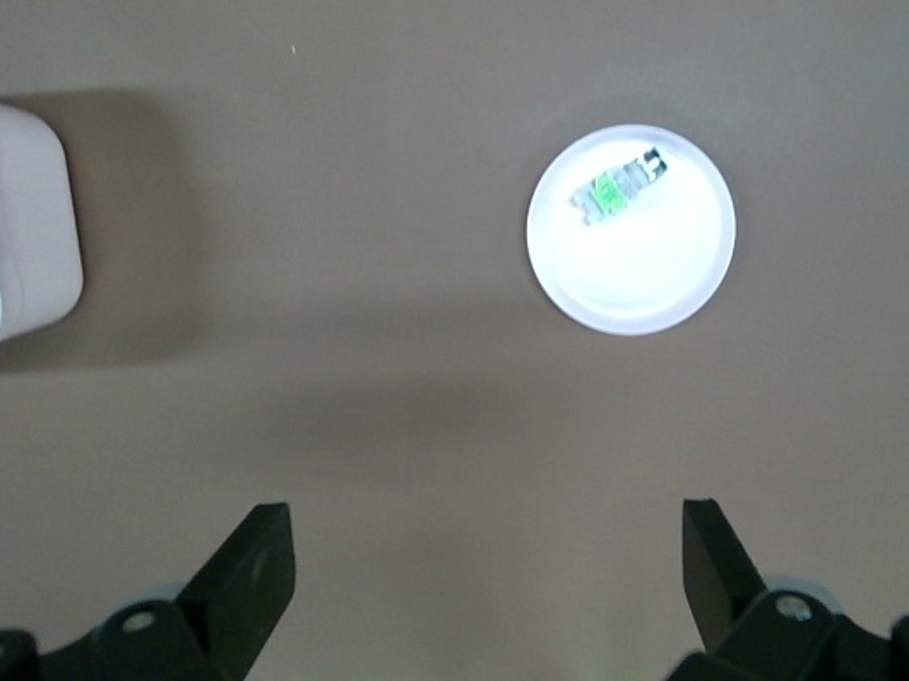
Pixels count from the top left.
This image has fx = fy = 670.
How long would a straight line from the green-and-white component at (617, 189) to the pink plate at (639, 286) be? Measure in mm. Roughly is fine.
About 94 mm.

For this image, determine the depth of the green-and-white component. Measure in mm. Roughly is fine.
About 570 mm.

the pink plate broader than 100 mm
Yes.

